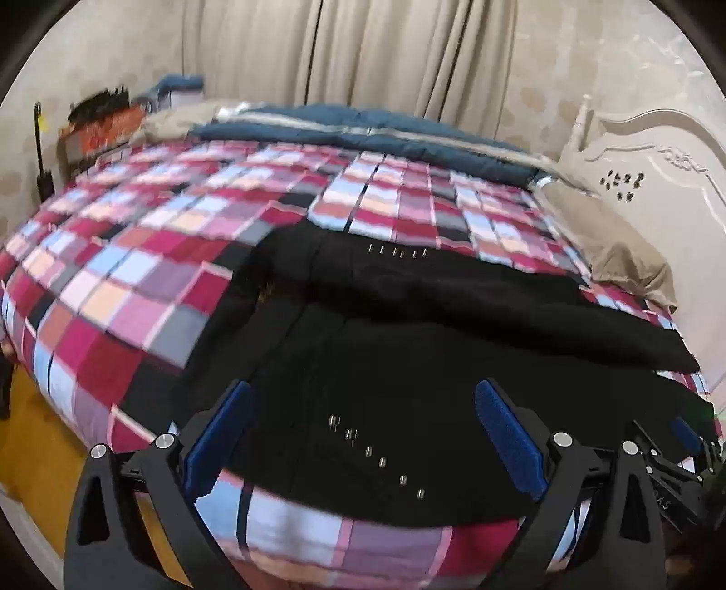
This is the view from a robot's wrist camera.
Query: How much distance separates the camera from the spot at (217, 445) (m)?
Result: 0.073 m
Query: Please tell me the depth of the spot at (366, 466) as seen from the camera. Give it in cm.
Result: 15.0 cm
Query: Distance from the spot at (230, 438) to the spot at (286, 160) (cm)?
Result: 71.5 cm
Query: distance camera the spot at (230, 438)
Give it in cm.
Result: 8.4 cm
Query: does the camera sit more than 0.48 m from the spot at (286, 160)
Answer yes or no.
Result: Yes
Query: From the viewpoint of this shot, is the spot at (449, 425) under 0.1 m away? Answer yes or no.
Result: No
